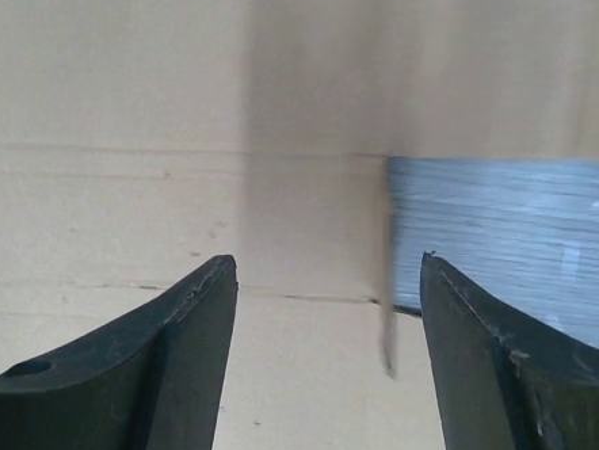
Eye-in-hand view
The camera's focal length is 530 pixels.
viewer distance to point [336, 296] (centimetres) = 21.8
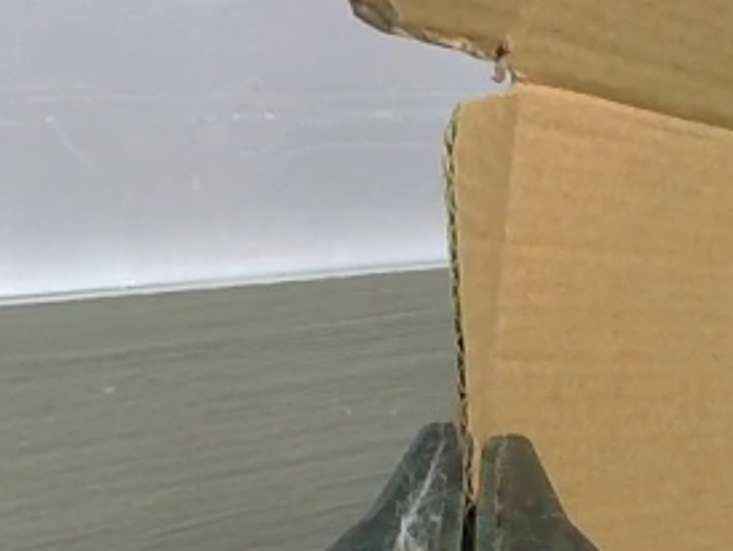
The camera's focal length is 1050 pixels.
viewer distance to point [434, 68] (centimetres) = 56.7
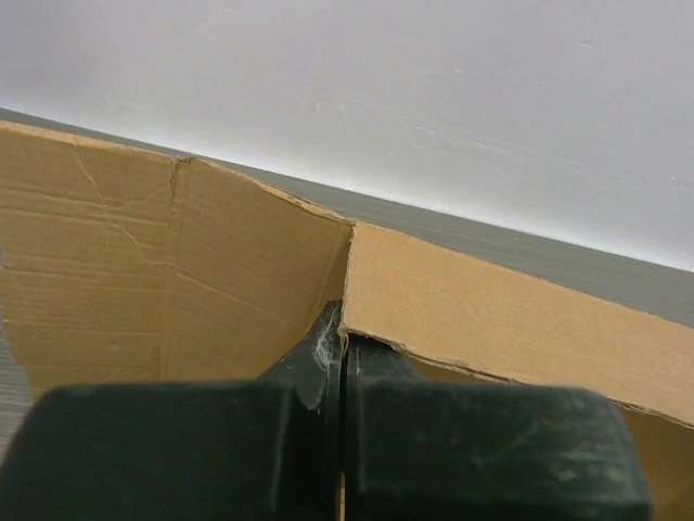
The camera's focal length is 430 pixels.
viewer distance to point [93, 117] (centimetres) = 46.3
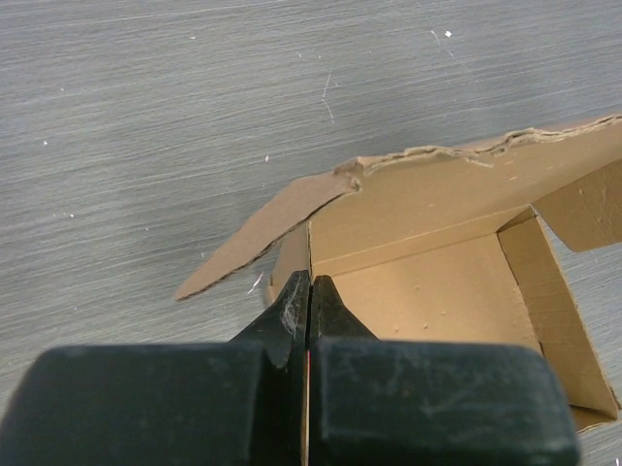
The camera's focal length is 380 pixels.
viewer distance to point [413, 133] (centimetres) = 40.9
